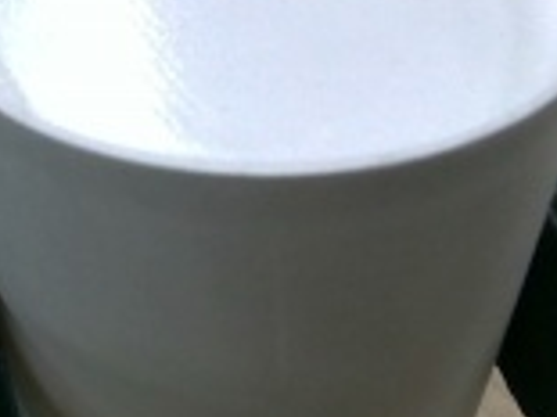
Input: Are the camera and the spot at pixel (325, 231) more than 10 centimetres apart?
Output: no
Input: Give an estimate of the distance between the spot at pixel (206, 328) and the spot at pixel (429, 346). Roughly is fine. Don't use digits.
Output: two centimetres
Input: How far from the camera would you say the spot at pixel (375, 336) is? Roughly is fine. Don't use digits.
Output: six centimetres
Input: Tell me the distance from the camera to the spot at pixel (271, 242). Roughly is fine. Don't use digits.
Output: five centimetres
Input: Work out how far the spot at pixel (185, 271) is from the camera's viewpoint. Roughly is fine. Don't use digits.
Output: five centimetres
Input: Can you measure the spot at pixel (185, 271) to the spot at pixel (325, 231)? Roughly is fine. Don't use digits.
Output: one centimetre
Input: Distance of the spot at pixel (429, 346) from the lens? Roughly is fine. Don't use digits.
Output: seven centimetres
